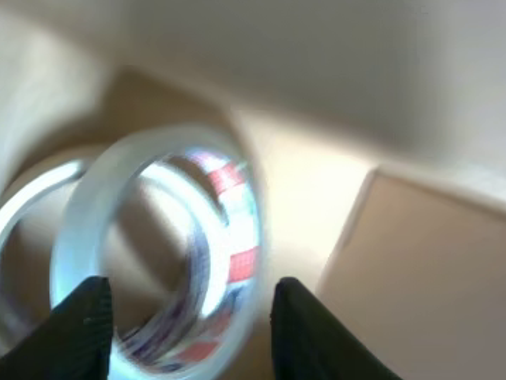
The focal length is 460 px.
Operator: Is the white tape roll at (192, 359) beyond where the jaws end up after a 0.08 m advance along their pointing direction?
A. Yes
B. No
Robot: B
